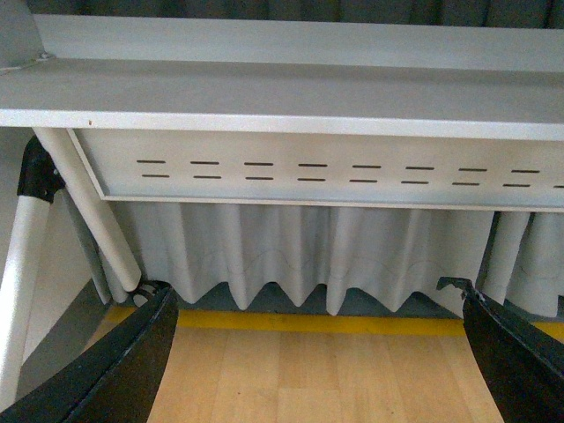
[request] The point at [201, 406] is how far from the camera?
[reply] Roughly 65.3 cm from the viewpoint.
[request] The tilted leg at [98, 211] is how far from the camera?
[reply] Roughly 61.6 cm from the viewpoint.
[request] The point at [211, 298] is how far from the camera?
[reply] Roughly 87.0 cm from the viewpoint.
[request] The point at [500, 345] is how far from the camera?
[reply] Roughly 8.1 cm from the viewpoint.
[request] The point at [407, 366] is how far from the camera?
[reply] Roughly 73.3 cm from the viewpoint.
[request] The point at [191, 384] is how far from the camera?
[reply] Roughly 69.0 cm from the viewpoint.
